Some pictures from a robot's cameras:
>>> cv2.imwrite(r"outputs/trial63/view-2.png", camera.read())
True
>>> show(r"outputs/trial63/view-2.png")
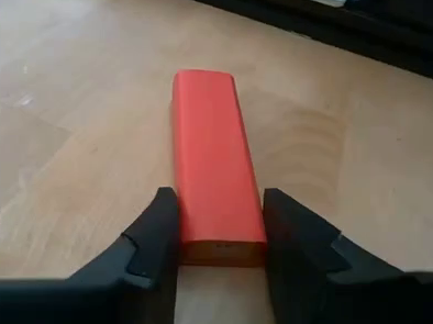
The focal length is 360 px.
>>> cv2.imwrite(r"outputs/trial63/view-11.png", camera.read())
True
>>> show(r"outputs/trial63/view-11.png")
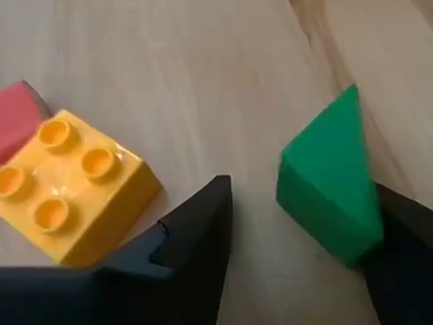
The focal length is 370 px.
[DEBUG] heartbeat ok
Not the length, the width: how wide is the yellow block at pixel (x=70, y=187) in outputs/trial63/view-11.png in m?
Approximately 0.037 m.

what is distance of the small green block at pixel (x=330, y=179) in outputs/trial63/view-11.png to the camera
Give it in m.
Approximately 0.088 m.

